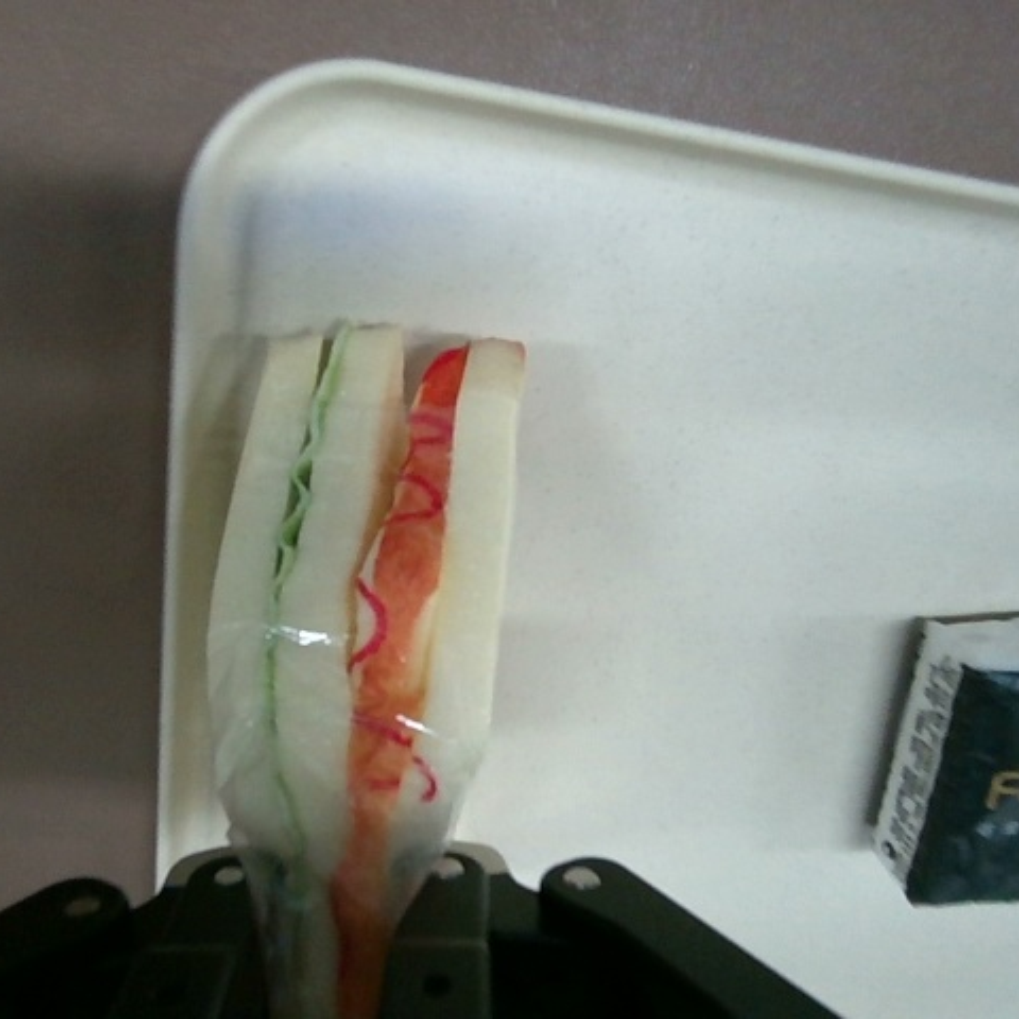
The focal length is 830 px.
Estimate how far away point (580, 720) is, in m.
0.215
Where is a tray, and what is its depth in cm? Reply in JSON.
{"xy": [724, 381], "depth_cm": 18.5}
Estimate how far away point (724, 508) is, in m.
0.197
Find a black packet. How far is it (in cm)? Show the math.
Location: (1003, 754)
Endpoints: (999, 614), (999, 901)
Span in pixels = 901 − 614 = 287 px
Real span ≈ 7.2 cm
Depth = focal length × real span ÷ span in pixels = 830 × 7.2 ÷ 287 = 20.8 cm
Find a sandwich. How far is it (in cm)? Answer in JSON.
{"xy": [353, 680], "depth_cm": 12.0}
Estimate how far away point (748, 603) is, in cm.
20.6
